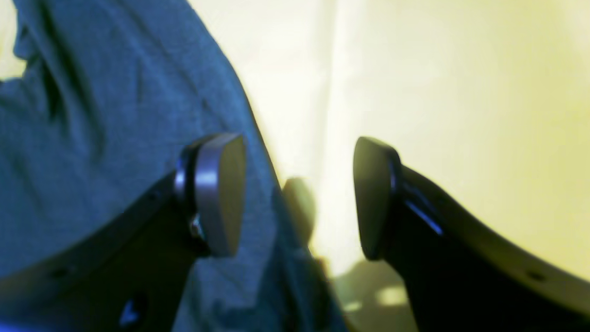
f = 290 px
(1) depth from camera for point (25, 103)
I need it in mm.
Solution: 214 mm
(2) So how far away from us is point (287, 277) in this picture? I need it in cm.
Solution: 17.2 cm
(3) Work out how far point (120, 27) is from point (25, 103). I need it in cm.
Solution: 9.0 cm
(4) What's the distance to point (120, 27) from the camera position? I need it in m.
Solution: 0.227 m
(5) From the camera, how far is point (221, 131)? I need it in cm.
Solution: 20.4 cm
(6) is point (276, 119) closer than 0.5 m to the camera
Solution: yes
